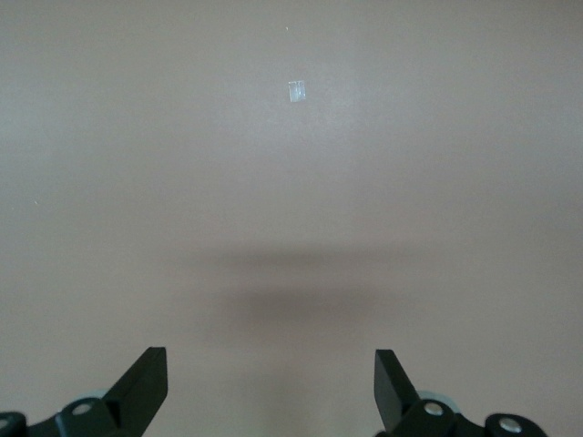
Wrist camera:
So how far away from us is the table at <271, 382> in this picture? 24.9 in.
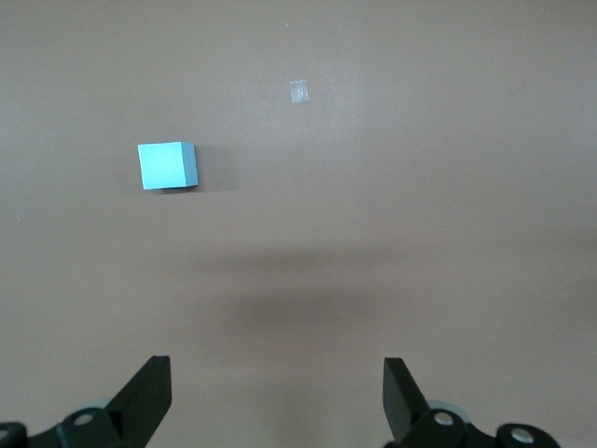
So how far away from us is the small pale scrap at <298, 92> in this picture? 20.6 in.
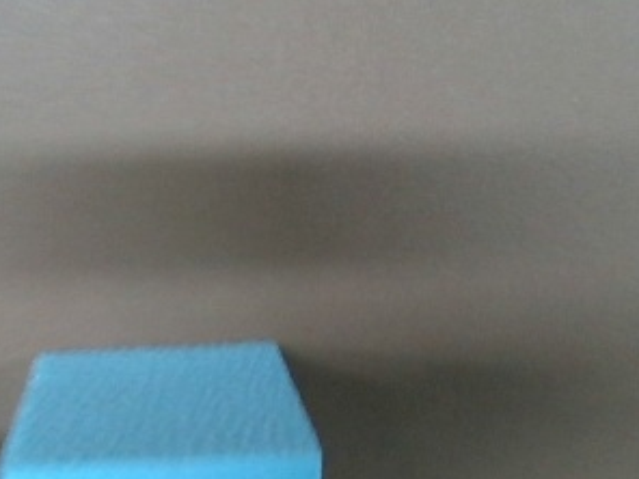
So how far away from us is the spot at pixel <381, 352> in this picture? 8.3 in.
